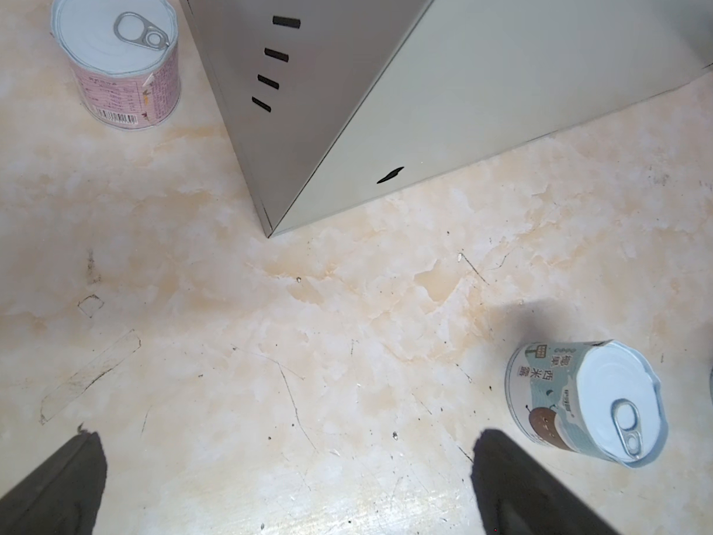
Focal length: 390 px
What's the straight distance from the pink can located at column 118, row 49 over to point column 389, row 491?
Approximately 327 millimeters
How far is point column 666, row 517 from me, looking through this camera?
Approximately 386 millimeters
which is deeper point column 100, row 251 or point column 389, row 491
Point column 389, row 491
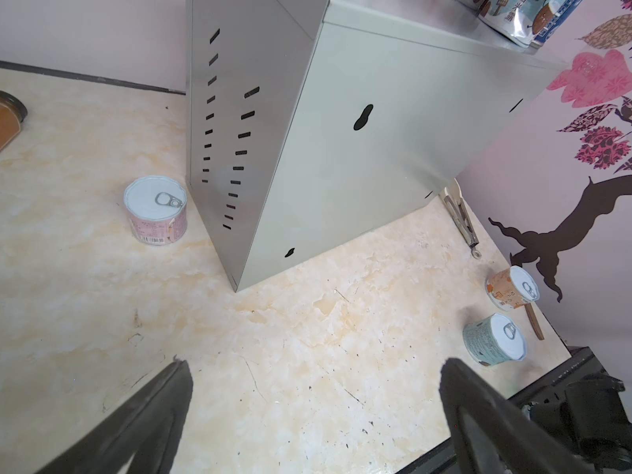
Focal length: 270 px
What's the straight distance from the pink can located at column 155, row 209 over to the orange can located at column 510, row 287?
Approximately 670 millimeters
How far is the floor located at column 299, row 328 from me, looking through this camera?
Approximately 405 millimeters
which is deeper the teal can located at column 496, row 338 or the orange can located at column 510, row 287
The orange can
